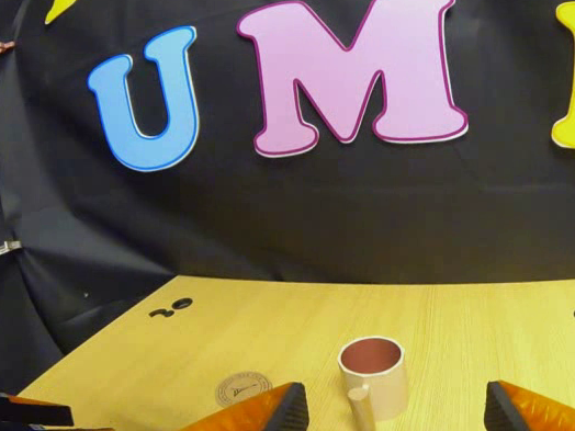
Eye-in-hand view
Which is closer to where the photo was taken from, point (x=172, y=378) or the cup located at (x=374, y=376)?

The cup located at (x=374, y=376)

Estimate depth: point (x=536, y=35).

38.3cm

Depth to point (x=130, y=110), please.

68.3cm

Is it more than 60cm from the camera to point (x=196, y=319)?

Yes

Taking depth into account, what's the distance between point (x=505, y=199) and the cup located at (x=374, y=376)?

41.7cm

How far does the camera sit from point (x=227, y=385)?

48.0cm

